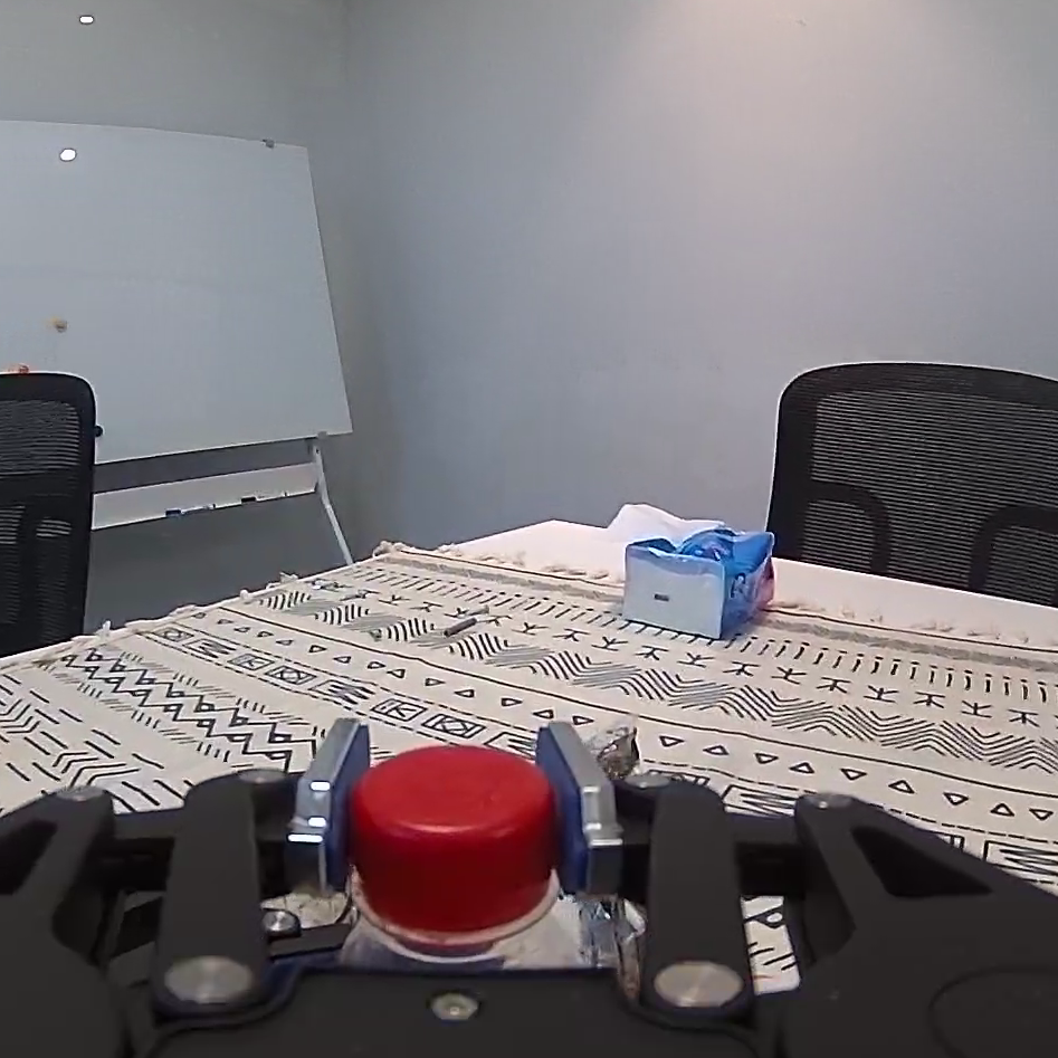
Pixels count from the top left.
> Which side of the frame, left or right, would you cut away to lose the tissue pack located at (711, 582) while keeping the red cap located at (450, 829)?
right
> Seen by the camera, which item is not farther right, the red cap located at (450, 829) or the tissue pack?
the red cap
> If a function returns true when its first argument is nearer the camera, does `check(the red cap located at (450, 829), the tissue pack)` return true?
yes
